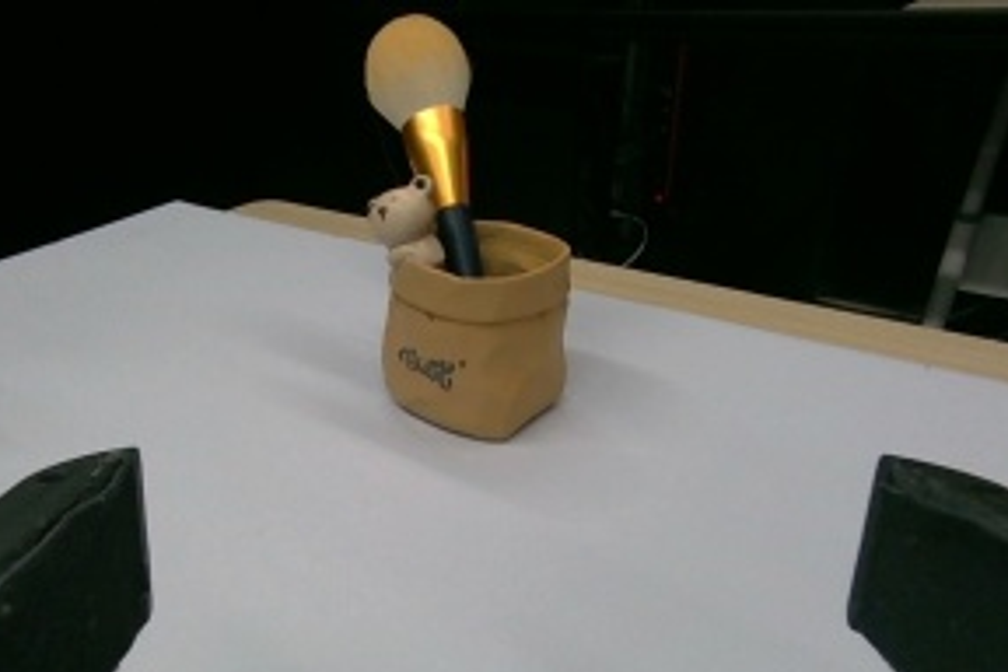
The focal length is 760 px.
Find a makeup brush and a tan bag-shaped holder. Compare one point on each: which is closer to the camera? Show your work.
Makeup brush: pixel (414, 54), depth ≈ 34.1 cm
Tan bag-shaped holder: pixel (470, 337), depth ≈ 31.0 cm
Comparison: 31.0 < 34.1
Closer: tan bag-shaped holder
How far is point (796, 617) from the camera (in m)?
0.237
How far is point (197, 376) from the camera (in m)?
0.408
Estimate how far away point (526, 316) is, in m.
0.306
